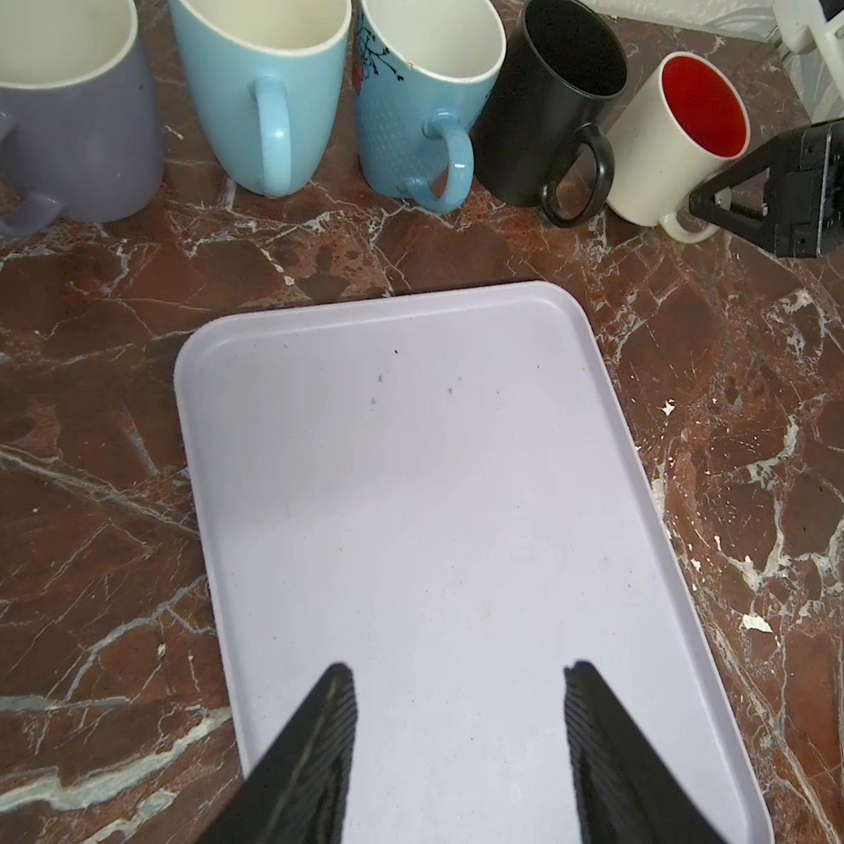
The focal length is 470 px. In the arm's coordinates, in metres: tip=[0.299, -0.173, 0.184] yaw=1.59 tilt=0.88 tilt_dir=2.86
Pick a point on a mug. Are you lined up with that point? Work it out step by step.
Mug: at (676, 140)
Where the gripper would land if lowered vertically: (344, 645)
Offset right in the picture ≈ 0.190 m
Offset up in the picture ≈ 0.298 m
Picture right, in the arm's axes = (cos(yaw), sin(yaw)) = (cos(1.59), sin(1.59)) = (-0.019, 1.000)
Picture up, in the arm's axes = (-sin(yaw), cos(yaw)) = (-1.000, -0.019)
Move = offset right × picture right + offset up × picture up = 0.190 × (-0.019, 1.000) + 0.298 × (-1.000, -0.019) = (-0.302, 0.184) m
New position = tip + move = (0.299, -0.173) + (-0.302, 0.184) = (-0.003, 0.011) m
Length of the move = √((-0.302)² + 0.184²) = 0.354 m
Lined up (within 0.02 m)? 0.354 ≥ 0.02, so no
